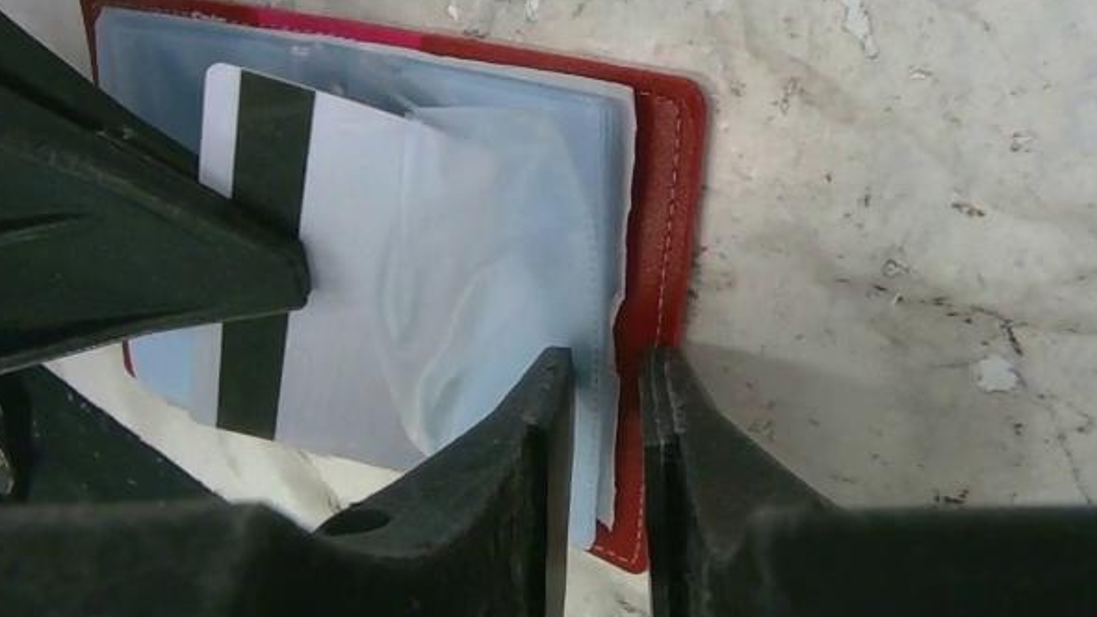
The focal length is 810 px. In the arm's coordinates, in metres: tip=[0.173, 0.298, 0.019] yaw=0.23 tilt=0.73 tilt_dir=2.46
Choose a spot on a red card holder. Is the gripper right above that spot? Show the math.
Red card holder: pixel (672, 105)
Spot straight below the gripper: (625, 352)
Offset right in the image ≈ 0.010 m
Offset up in the image ≈ 0.047 m
Image right, in the arm's axes = (cos(yaw), sin(yaw)) = (cos(0.23), sin(0.23)) = (0.974, 0.228)
Image up, in the arm's axes = (-sin(yaw), cos(yaw)) = (-0.228, 0.974)
Move = offset right × image right + offset up × image up = 0.010 × (0.974, 0.228) + 0.047 × (-0.228, 0.974) = (-0.001, 0.048) m
Goal = tip + move = (0.173, 0.298) + (-0.001, 0.048) = (0.172, 0.346) m
Length of the move = √((-0.001)² + 0.048²) = 0.048 m
Lined up (within 0.02 m)? 0.048 ≥ 0.02, so no
